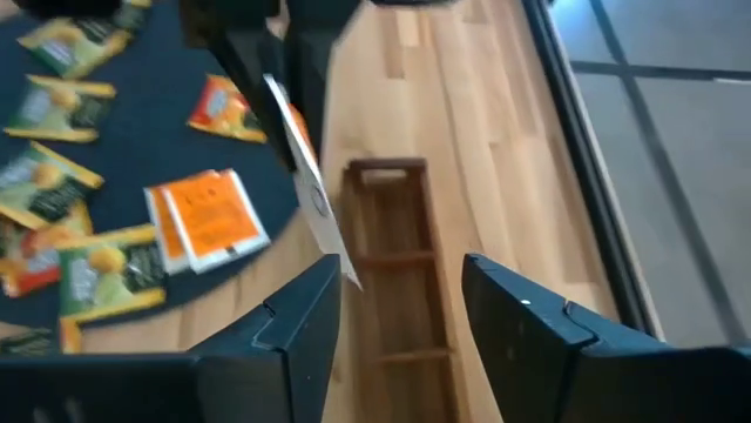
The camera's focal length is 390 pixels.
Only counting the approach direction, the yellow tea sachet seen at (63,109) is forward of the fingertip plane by 28 centimetres.
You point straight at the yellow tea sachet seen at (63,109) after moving 31 centimetres left and 2 centimetres up.
